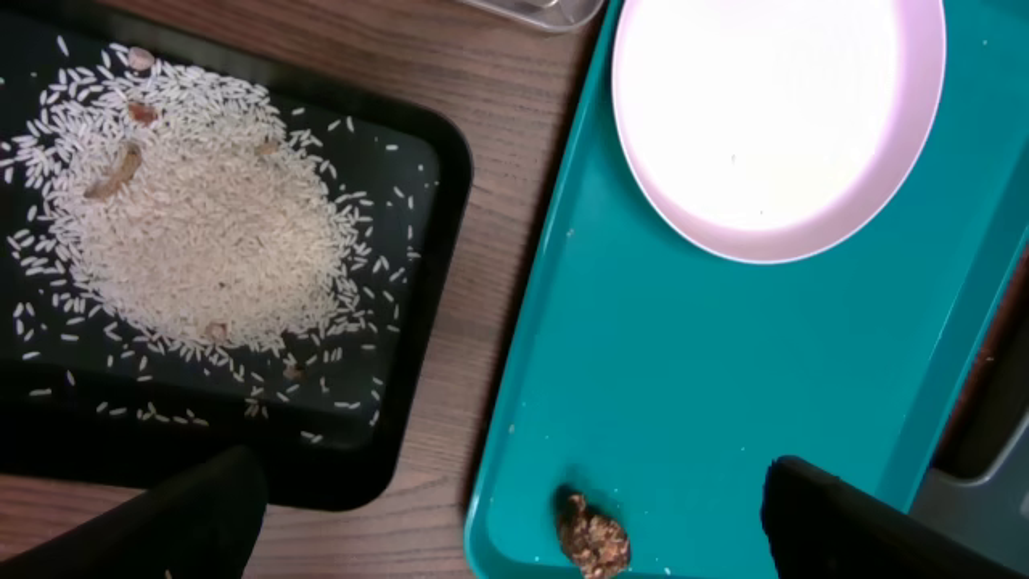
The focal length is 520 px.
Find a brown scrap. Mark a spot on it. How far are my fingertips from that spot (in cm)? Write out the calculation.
Where the fingertips would meet: pixel (511, 475), depth: about 9.5 cm
Brown scrap: pixel (102, 190), depth: about 22.2 cm
Forward = object depth - fingertip depth = 22.2 - 9.5 = 12.7 cm
Right of the fingertips: about -17.7 cm
Down from the fingertips: about -7.7 cm
Distance = sqrt(forward^2 + right^2 + down^2) = sqrt(12.7^2 + (-17.7)^2 + (-7.7)^2) = 23.1 cm
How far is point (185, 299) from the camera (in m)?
0.24
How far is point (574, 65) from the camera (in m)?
0.26
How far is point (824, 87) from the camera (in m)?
0.28
